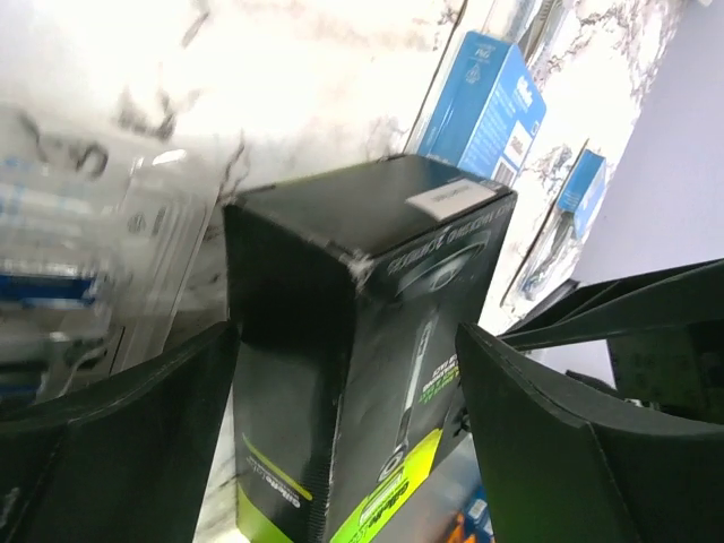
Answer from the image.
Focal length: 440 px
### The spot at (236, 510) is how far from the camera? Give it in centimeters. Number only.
21.6

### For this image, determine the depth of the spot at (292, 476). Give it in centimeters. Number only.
16.4

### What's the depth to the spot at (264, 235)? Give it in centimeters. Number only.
12.5

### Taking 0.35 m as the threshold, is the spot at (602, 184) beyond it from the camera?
yep

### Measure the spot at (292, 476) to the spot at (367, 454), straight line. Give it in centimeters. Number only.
2.9

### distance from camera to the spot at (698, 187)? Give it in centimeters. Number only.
65.2

